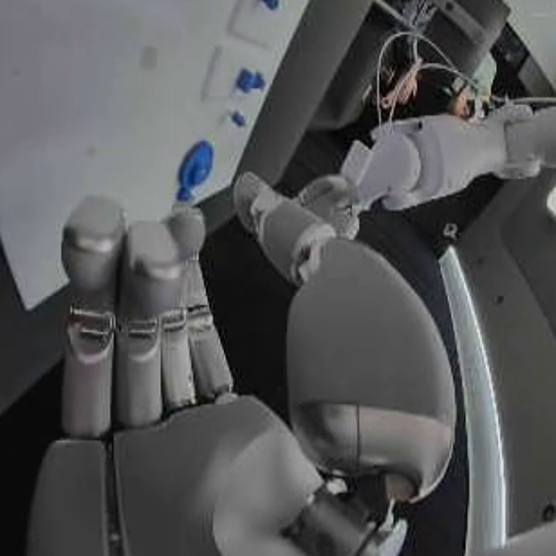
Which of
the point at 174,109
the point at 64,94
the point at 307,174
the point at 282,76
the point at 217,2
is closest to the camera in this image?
the point at 64,94

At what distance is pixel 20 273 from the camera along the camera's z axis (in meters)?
0.134

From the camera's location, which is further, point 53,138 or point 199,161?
point 199,161

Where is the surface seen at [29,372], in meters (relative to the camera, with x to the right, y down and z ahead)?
(-0.329, 0.114, 0.208)

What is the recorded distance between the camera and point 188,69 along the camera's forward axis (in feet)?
0.612

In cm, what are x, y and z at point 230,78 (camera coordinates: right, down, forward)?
(-5.2, -19.3, 24.9)

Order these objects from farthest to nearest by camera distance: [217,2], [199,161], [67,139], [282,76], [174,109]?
[282,76], [199,161], [174,109], [217,2], [67,139]

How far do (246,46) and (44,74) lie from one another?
8.65 inches

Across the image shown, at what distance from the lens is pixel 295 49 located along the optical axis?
0.341 metres

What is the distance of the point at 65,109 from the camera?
105 millimetres

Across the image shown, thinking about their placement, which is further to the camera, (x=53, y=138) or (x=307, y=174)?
(x=307, y=174)

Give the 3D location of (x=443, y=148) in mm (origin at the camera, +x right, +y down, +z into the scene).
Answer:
(262, -152, 314)

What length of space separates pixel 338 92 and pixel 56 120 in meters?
1.529

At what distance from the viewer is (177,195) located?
31.2cm

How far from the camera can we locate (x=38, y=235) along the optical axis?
13.6cm

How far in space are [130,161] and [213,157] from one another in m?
0.164

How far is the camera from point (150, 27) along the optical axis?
12.4 cm

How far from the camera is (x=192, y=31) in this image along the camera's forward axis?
159 millimetres

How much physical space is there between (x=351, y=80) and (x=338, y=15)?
3.385 feet

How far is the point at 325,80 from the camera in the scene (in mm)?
591

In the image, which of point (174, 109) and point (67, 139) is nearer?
point (67, 139)

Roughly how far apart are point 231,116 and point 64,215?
0.749ft
